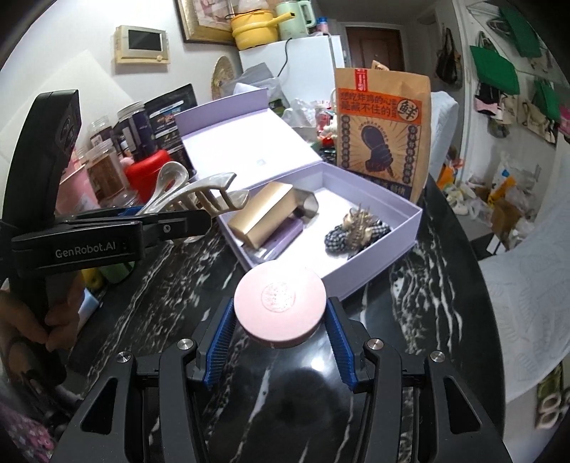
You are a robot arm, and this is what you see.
> Is the separation between the point at <164, 365> and the camera under 33 mm? Yes or no?
no
> Let me know the depth of the point at <209, 309>. In mm, please. Roughly is fine.
It's about 259 mm away.
> Please tell me the depth of the point at <288, 57> as seen from the camera. In mm, please. Roughly is fine.
Close to 774 mm.
> distance camera the point at <311, 202>
In mm, please. Roughly is fine.
Roughly 340 mm from the viewpoint.
> If I'm looking through this camera, how far away is the point at <384, 161>? In mm, please. Roughly is fine.
Approximately 310 mm.
> Depth estimate for the point at <240, 176>, please. In mm, please. Roughly is fine.
I'd estimate 365 mm.
